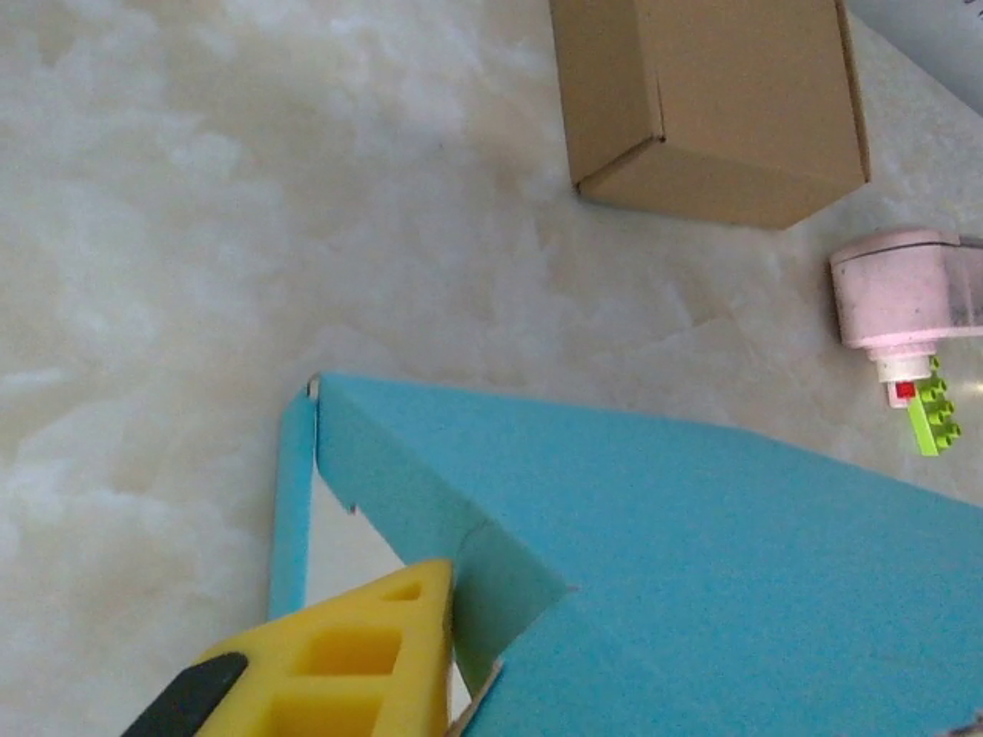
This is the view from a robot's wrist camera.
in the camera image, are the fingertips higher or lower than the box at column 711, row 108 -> lower
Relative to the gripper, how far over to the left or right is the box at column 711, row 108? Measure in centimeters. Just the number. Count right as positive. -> +9.2
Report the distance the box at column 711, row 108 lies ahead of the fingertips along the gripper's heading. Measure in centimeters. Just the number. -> 19.8
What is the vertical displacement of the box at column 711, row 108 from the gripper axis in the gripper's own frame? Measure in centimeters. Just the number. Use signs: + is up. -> +6.2
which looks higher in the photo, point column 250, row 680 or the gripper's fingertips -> the gripper's fingertips
